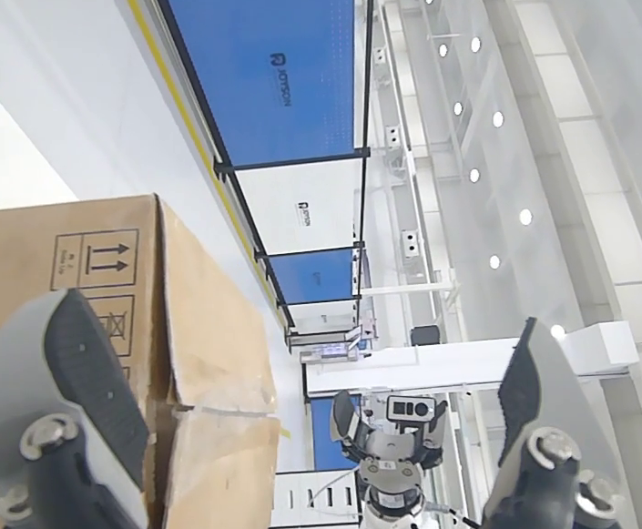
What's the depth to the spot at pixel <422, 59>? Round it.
Close to 739cm.
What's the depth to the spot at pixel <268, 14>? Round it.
Close to 226cm.
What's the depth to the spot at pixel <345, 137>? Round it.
Close to 301cm.
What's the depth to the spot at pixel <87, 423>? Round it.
Close to 8cm.
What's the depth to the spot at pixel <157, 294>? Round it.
Close to 23cm.
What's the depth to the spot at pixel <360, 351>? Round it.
Close to 637cm.
